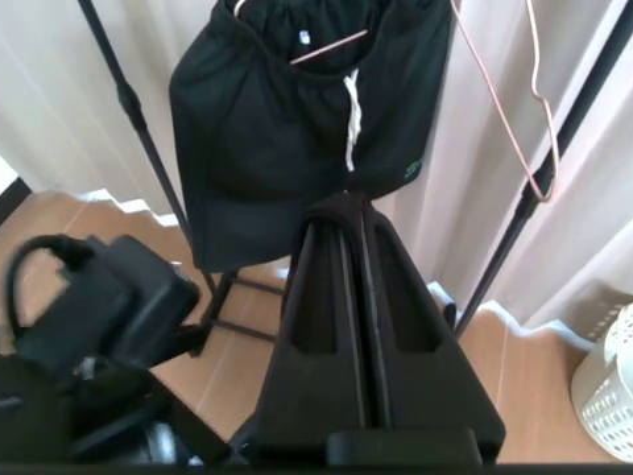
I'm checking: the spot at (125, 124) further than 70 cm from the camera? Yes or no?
yes
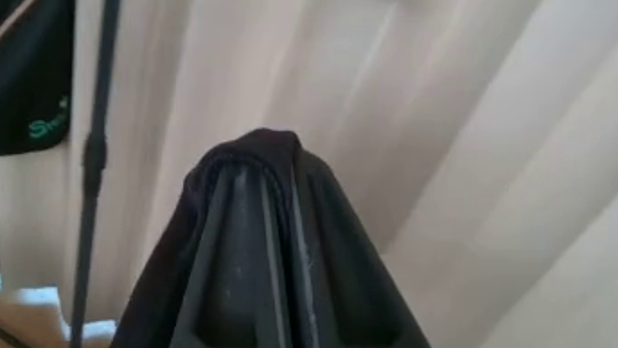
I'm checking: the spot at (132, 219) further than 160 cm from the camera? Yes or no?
no
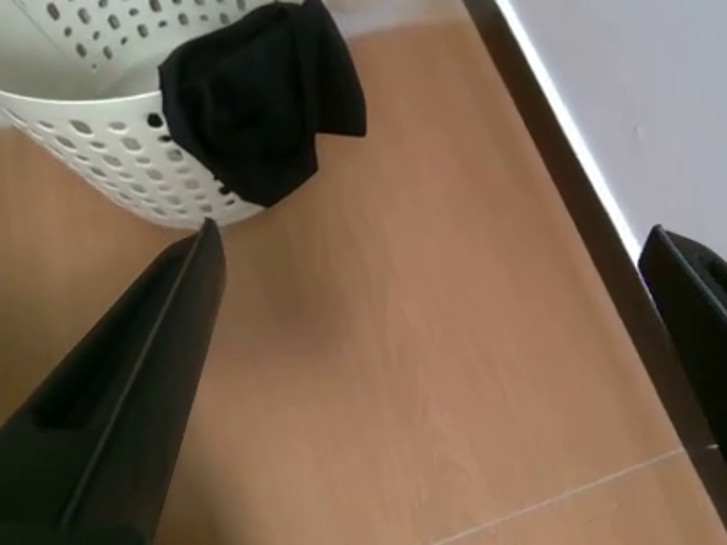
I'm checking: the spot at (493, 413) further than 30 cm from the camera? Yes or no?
yes
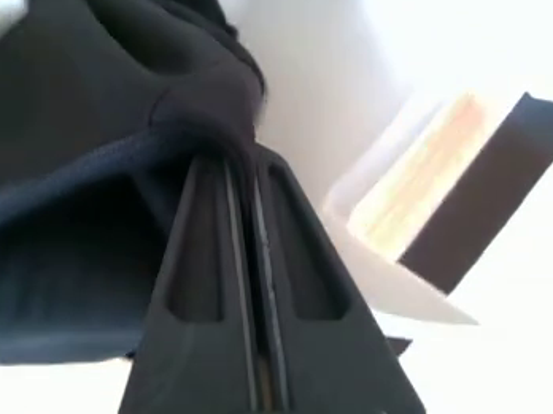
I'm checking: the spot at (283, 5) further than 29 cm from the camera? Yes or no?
yes
